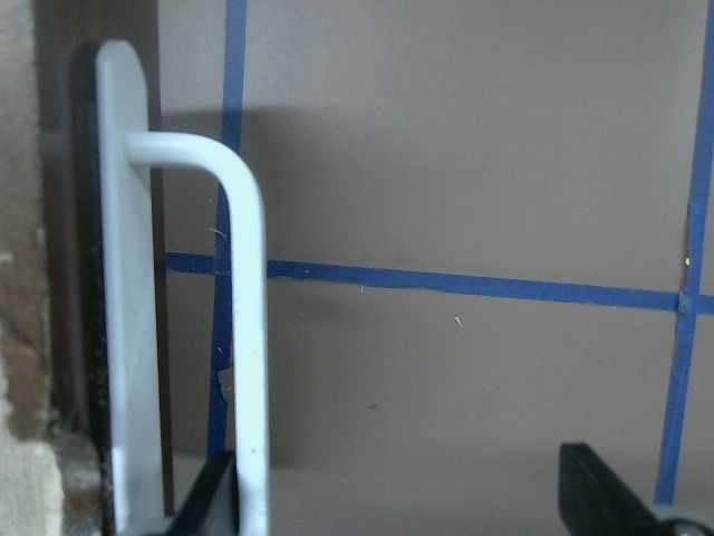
1. How far does the camera sit from the spot at (652, 350) (cm)? No need to be exact. Say it as you would aloud.
twenty-seven centimetres
2. How far does the camera sit from the spot at (194, 281) (cm)? No need to be exact. Say it as you would aloud.
twenty-seven centimetres
3. How far does the camera sit from the white bar handle located at (251, 336) (cm)? No need to be exact. Say it as you would aloud.
thirteen centimetres
4. How far does the camera sit from the spot at (290, 98) (cm)? No need to be exact. Say it as you would aloud.
twenty-six centimetres
5. How far does the camera sit from the spot at (26, 276) (cm)? No need to be exact. Say it as you would aloud.
nine centimetres
6. How far does the camera sit from the spot at (551, 202) (cm)? No need to be exact. Say it as you would aloud.
twenty-six centimetres
